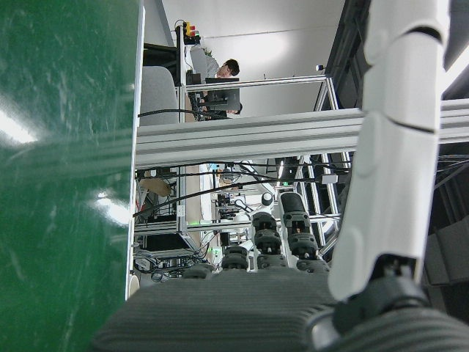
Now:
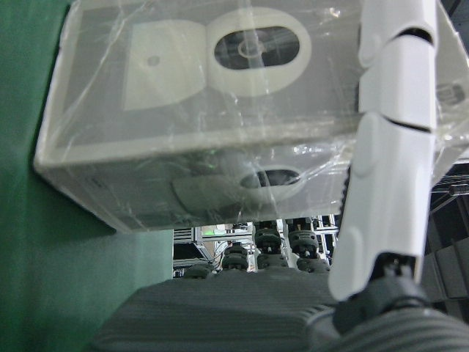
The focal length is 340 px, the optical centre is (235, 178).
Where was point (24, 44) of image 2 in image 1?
out of view
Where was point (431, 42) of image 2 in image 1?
moved
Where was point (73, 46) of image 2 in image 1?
out of view
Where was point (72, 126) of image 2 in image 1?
out of view
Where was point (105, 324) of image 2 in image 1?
on the gripper
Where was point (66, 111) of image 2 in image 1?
out of view
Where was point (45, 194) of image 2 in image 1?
out of view
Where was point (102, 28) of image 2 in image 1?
out of view
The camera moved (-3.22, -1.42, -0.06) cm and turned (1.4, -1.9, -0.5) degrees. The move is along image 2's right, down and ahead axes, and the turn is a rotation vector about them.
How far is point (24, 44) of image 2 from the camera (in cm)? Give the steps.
In image 1: out of view, so can't triangulate
Estimated depth ≈ 12.2 cm
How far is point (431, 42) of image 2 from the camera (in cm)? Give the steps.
In image 1: it moved, so can't triangulate
Estimated depth ≈ 8.5 cm
